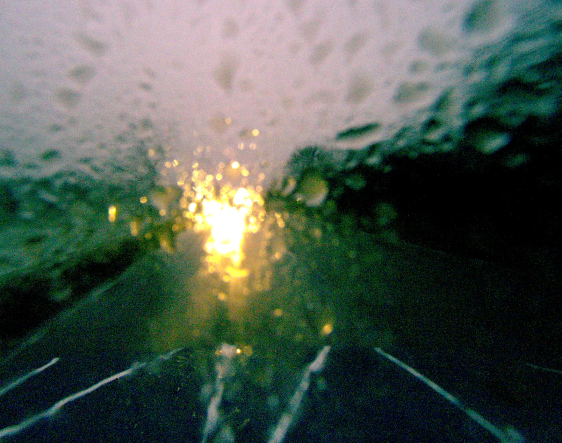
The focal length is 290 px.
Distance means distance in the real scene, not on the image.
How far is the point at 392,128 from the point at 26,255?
103ft

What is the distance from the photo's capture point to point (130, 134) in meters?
16.9

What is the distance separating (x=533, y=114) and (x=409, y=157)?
7557 mm

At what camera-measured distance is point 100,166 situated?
16.1 meters

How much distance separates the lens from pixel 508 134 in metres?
11.9

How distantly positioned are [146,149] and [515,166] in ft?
62.0

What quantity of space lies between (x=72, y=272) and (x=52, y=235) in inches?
1441

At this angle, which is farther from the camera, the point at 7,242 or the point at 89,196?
the point at 7,242

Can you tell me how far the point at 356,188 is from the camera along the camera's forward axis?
79.0ft

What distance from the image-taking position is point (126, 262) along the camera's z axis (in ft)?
24.2

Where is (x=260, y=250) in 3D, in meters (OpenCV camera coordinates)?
(-0.69, 0.89, 9.03)

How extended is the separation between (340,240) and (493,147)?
277 inches

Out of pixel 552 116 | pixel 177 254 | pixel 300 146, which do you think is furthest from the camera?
pixel 300 146

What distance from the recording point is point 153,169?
19.7 metres

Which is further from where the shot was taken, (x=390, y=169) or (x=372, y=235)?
(x=390, y=169)

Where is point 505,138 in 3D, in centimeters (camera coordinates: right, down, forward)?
(809, -311, 1219)

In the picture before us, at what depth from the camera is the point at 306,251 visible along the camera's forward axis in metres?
9.36

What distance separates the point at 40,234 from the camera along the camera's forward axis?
3417 cm

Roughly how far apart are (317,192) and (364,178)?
41.4 feet

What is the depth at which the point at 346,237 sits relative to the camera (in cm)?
1247

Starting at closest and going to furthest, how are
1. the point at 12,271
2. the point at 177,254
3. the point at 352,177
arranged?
the point at 177,254 → the point at 12,271 → the point at 352,177

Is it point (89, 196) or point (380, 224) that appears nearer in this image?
point (89, 196)

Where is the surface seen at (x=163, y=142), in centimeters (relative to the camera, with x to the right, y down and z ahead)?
(-801, -531, 1832)
